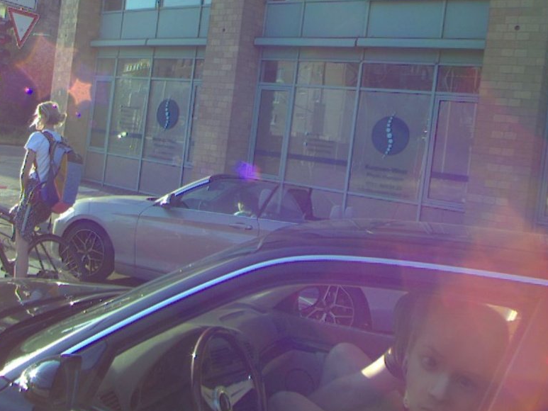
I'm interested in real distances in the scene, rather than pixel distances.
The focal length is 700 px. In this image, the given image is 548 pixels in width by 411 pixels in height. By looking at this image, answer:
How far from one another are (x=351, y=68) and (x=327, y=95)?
3.76ft

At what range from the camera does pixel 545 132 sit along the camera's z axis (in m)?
12.3

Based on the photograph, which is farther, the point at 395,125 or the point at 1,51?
the point at 1,51

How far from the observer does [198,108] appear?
15.9 meters

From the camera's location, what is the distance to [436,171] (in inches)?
518

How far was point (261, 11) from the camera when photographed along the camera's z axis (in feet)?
48.2

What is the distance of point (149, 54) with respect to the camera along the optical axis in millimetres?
16720

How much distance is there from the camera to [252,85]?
48.5 feet

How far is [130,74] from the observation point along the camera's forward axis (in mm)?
18630

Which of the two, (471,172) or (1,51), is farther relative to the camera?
(1,51)

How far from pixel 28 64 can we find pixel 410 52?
54245 millimetres

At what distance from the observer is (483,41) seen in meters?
12.5

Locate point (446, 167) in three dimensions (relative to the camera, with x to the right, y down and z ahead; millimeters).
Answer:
(2931, -660, 13127)

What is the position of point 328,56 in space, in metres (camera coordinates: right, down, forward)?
(1.03, -2.82, 14.06)

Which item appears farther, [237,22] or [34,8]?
[237,22]

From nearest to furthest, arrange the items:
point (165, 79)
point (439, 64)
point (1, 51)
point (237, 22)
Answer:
point (439, 64) < point (237, 22) < point (165, 79) < point (1, 51)

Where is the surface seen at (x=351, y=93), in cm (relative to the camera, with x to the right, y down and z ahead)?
(144, -208, 1388)

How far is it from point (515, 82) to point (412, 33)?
7.30 feet

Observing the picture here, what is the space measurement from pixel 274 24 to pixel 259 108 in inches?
68.0

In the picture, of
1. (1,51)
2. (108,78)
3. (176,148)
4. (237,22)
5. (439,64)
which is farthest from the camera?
(1,51)

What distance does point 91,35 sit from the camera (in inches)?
700

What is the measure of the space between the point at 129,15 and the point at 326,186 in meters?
7.00

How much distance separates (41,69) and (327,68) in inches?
2469
